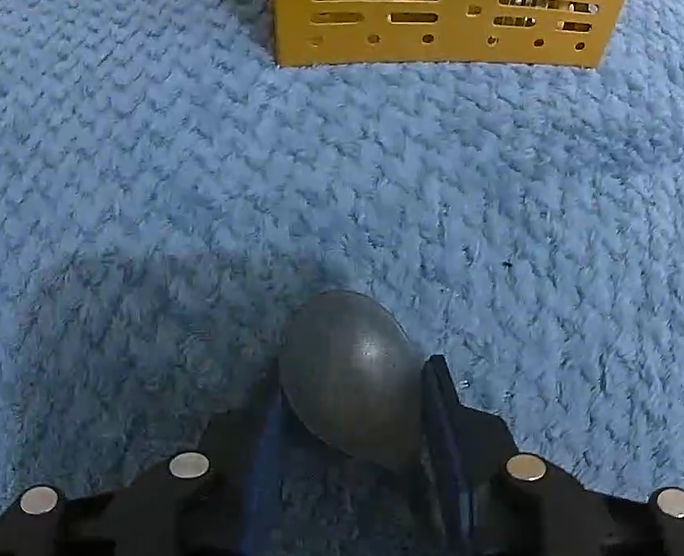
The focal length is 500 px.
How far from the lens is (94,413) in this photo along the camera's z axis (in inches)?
4.74

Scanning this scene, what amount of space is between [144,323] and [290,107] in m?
0.095

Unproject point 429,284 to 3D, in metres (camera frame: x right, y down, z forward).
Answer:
(0.025, 0.002, 0.143)

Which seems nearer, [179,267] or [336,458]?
[336,458]

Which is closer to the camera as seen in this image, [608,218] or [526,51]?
[608,218]

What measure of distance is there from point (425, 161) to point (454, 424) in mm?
102

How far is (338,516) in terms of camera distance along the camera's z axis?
0.366 feet

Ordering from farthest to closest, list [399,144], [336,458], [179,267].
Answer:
[399,144] → [179,267] → [336,458]

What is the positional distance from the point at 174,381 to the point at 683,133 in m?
0.230

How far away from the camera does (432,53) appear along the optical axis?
19.4 centimetres

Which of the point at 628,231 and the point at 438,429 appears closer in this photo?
the point at 438,429

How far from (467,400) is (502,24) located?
0.500 ft

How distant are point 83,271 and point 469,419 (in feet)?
0.388

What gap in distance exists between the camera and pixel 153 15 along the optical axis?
0.210 meters

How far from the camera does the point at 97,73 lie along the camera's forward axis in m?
0.188

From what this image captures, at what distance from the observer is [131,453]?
11.6cm

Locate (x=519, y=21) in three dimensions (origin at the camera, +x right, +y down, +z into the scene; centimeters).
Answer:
(7.5, -10.8, 18.4)

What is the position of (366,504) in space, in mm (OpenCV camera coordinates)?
(6, 55, 113)

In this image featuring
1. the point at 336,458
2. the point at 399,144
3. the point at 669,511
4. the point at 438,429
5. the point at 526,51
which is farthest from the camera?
the point at 526,51

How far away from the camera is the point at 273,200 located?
6.17 inches

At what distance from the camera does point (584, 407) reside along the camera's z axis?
0.126 meters

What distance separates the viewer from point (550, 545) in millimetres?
59

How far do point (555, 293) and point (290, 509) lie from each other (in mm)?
97
